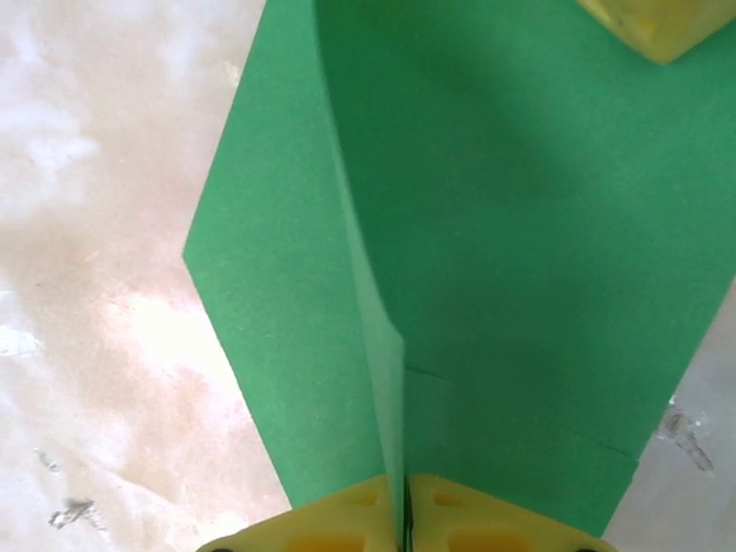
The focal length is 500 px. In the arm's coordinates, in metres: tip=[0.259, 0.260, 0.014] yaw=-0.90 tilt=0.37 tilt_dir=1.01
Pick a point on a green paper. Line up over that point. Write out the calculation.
Green paper: at (559, 195)
Where the gripper would land: (413, 479)
Gap right in the image ≈ 0.027 m
Gap up in the image ≈ 0.056 m
Image right, in the arm's axes = (cos(yaw), sin(yaw)) = (cos(-0.90), sin(-0.90)) = (0.622, -0.783)
Image up, in the arm's axes = (-sin(yaw), cos(yaw)) = (0.783, 0.622)
Move = gap right × image right + gap up × image up = 0.027 × (0.622, -0.783) + 0.056 × (0.783, 0.622) = (0.061, 0.014) m
Target = tip + move = (0.259, 0.260) + (0.061, 0.014) = (0.320, 0.274) m
Length of the move = √(0.061² + 0.014²) = 0.063 m
Lined up before moving (within 0.02 m)? 0.063 ≥ 0.02, so no
